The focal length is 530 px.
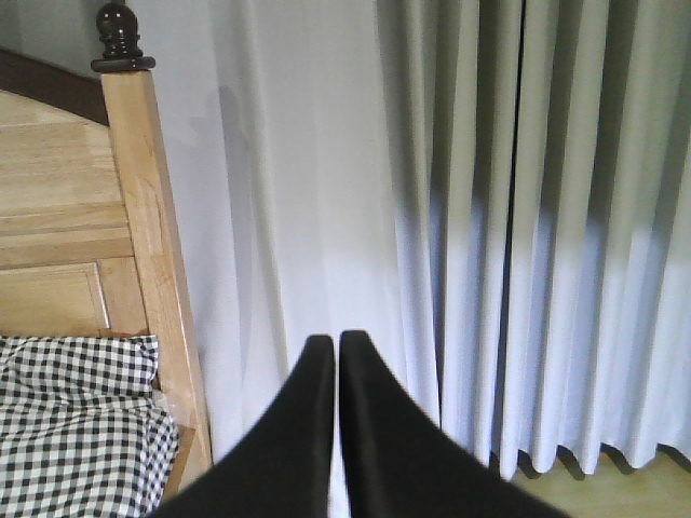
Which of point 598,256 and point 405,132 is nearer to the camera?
point 405,132

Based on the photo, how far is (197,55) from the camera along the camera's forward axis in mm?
939

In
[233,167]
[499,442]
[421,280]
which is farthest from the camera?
[499,442]

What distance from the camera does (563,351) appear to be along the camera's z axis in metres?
1.226

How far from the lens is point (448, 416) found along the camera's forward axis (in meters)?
1.239

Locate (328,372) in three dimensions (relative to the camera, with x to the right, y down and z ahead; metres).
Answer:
(-0.001, 0.025, 0.097)

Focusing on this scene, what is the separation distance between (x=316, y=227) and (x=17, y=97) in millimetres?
522

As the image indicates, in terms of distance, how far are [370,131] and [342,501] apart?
2.394 ft

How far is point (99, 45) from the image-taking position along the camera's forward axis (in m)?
0.925

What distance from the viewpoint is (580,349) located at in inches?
49.80

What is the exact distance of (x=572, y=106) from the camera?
41.56 inches

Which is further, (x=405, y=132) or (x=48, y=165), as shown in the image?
(x=405, y=132)

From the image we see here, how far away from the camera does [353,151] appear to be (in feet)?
3.213

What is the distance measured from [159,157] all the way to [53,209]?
0.193 meters

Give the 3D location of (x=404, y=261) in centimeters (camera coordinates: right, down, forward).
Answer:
(14.3, 5.3, 111.2)

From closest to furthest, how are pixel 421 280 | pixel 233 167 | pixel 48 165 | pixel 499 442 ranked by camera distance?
pixel 48 165
pixel 233 167
pixel 421 280
pixel 499 442

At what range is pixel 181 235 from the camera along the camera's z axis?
101.5 cm

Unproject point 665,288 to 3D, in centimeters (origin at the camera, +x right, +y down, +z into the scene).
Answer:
(72.3, 11.5, 118.7)

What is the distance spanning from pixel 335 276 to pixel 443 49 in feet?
1.585

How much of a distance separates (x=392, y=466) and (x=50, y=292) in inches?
38.27

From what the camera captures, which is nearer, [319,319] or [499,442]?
[319,319]

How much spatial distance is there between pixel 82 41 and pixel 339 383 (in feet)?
3.262

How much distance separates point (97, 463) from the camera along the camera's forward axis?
735 millimetres
